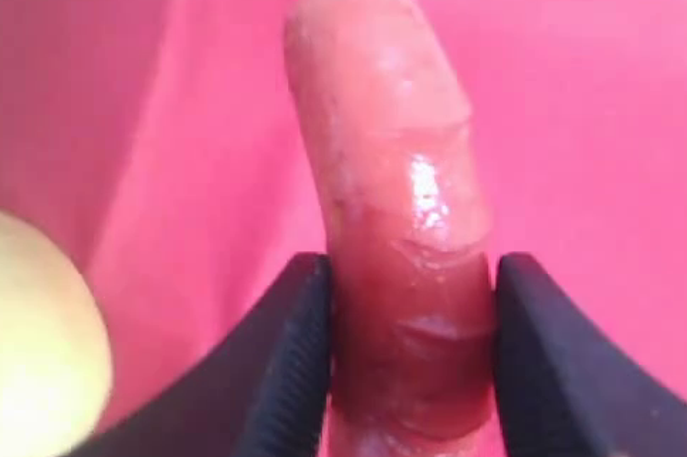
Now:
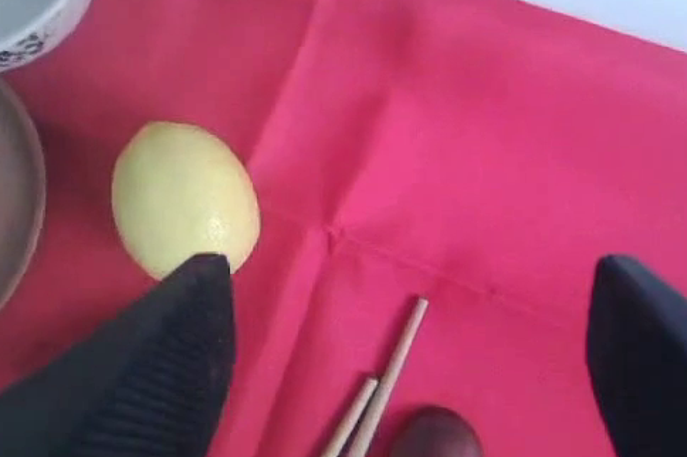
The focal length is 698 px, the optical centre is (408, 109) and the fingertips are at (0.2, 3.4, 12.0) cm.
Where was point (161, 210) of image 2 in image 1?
out of view
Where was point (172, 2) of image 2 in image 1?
out of view
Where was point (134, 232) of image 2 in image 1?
out of view
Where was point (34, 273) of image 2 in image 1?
out of view
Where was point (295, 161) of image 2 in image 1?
[161, 257]
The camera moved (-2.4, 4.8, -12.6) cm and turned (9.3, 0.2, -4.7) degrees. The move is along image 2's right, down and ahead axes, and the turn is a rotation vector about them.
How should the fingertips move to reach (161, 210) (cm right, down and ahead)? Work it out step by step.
In image 1: out of view, so can't triangulate
Depth by eye: about 27.5 cm
Right of the camera = (x - centre x) * depth / focal length = (161 - 408) * 27.5 / 698 = -9.7 cm
Down from the camera = (y - centre y) * depth / focal length = (210 - 109) * 27.5 / 698 = 4.0 cm
Offset = (right, down, depth) - fingertips = (-9.7, 4.0, 27.5) - (0.2, 3.4, 12.0) = (-9.9, 0.6, 15.5) cm
Is that point where the fingertips would close? no
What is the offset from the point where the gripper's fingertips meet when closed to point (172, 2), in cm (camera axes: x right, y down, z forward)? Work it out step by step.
In image 1: out of view, so can't triangulate
Depth by eye: about 34.2 cm
Right of the camera = (x - centre x) * depth / focal length = (172 - 408) * 34.2 / 698 = -11.6 cm
Down from the camera = (y - centre y) * depth / focal length = (2 - 109) * 34.2 / 698 = -5.2 cm
Offset = (right, down, depth) - fingertips = (-11.6, -5.2, 34.2) - (0.2, 3.4, 12.0) = (-11.8, -8.6, 22.2) cm
Is that point where the fingertips would close? no
